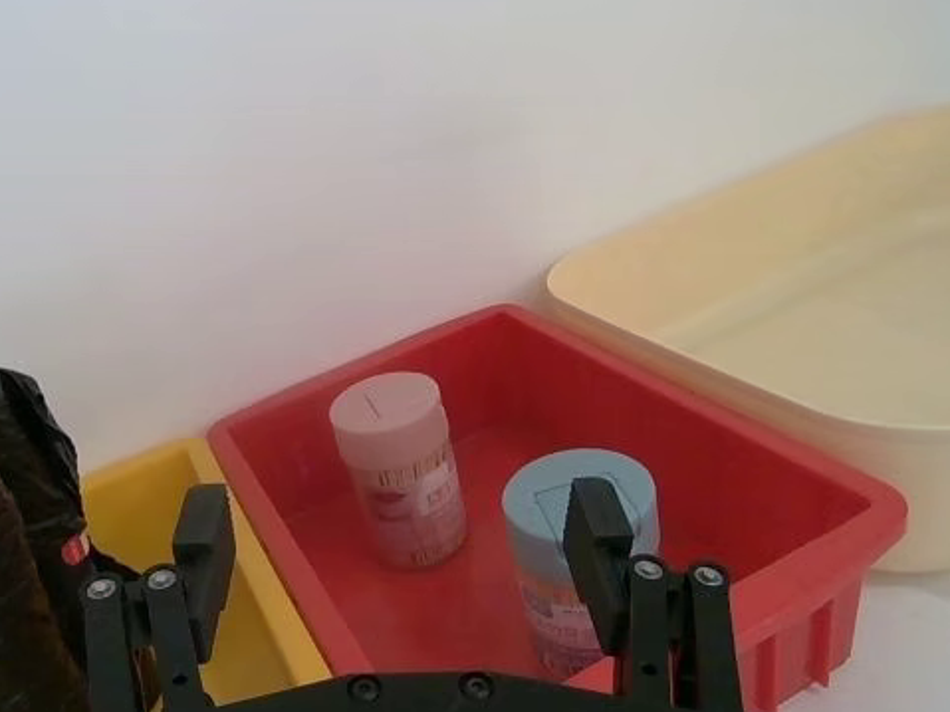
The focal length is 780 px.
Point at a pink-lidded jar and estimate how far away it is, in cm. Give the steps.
Location: (389, 419)
Opposite edges: (377, 375), (428, 567)
Size in pixels = √((428 − 377)² + (567 − 375)²) = 199 px
Actual size ≈ 9.3 cm
Depth = focal length × actual size / size in pixels = 780 × 9.3 / 199 = 36.5 cm
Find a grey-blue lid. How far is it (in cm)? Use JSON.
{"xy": [534, 496], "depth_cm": 26.6}
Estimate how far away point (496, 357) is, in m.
0.440
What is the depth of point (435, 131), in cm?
40.3
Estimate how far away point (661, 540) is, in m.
0.340
